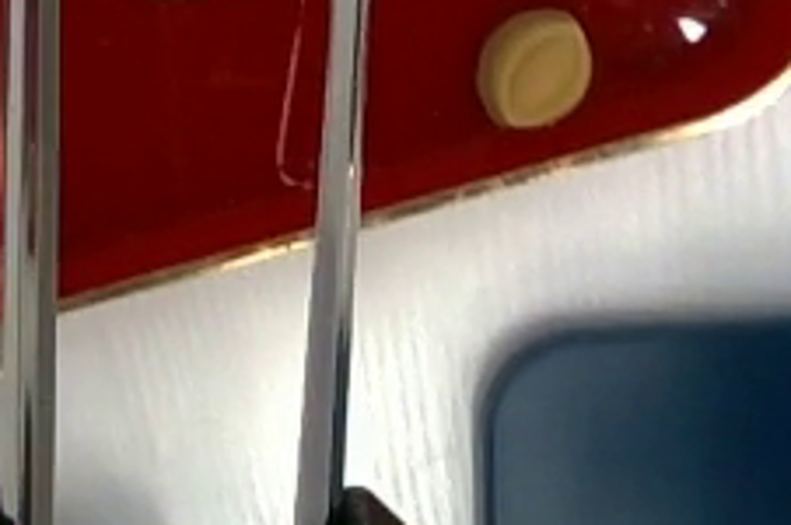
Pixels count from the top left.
The tan round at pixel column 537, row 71 gets reached by a sideways scan starting at the image centre if the scan goes which way, left or right?
[a] right
[b] left
a
Does the tan round fall inside the right half of the frame?
[a] no
[b] yes
b
